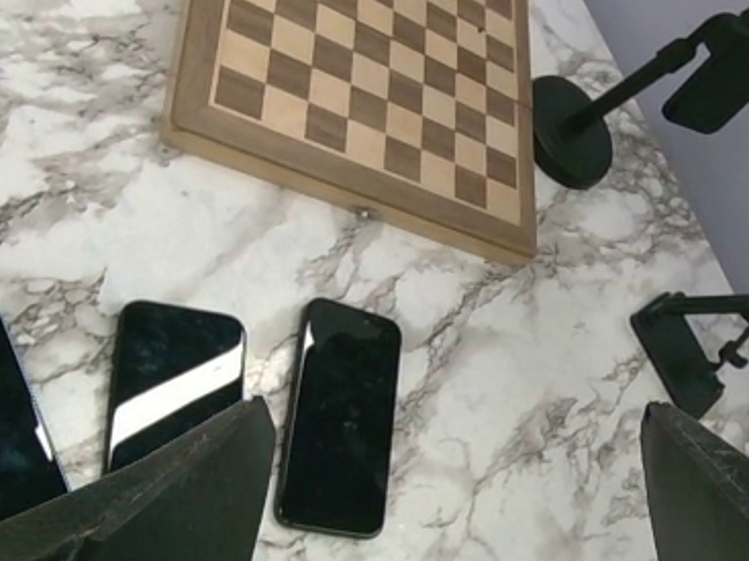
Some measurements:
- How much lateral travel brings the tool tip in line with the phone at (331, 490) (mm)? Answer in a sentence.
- The TCP must translate sideways to align with the phone at (331, 490), by 88 mm left.
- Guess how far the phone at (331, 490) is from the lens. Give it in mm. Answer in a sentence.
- Looking through the camera, the phone at (331, 490) is about 481 mm away.
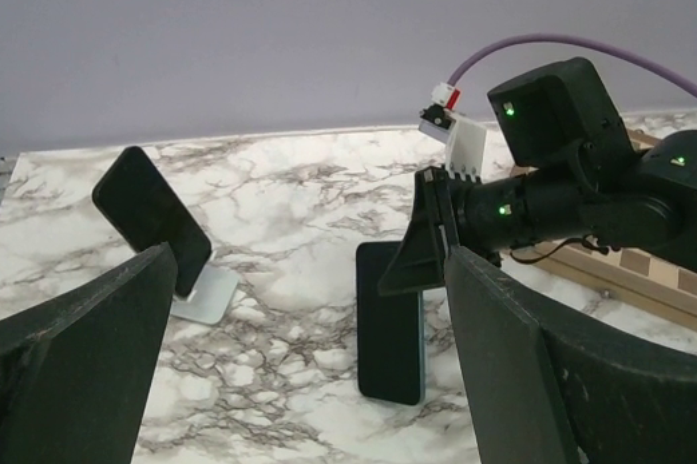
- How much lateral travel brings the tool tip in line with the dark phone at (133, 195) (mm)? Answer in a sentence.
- The TCP must translate sideways to align with the dark phone at (133, 195), by 169 mm left.
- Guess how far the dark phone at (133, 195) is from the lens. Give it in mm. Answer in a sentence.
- Looking through the camera, the dark phone at (133, 195) is about 462 mm away.
